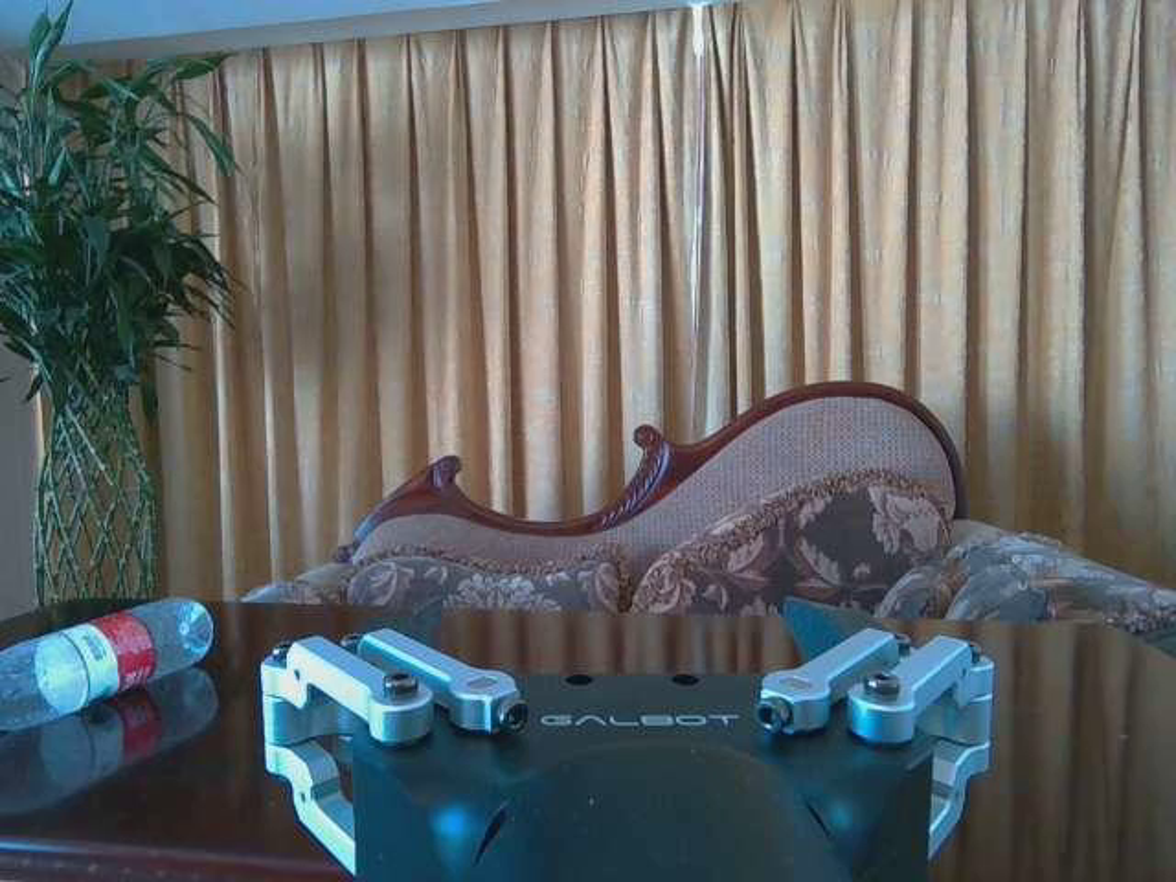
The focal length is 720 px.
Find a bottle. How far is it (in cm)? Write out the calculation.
Location: (101, 658)
Edges: (90, 622), (113, 695)
Span in pixels = √((113 − 90)² + (695 − 622)²) = 77 px
Real span ≈ 6.1 cm
Distance from the camera = focal length × real span ÷ span in pixels = 720 × 6.1 ÷ 77 = 57.0 cm
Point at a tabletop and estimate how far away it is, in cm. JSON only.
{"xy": [554, 640], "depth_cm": 68.7}
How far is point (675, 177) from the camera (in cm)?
242.5
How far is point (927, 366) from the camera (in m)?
2.388
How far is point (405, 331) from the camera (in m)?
2.604
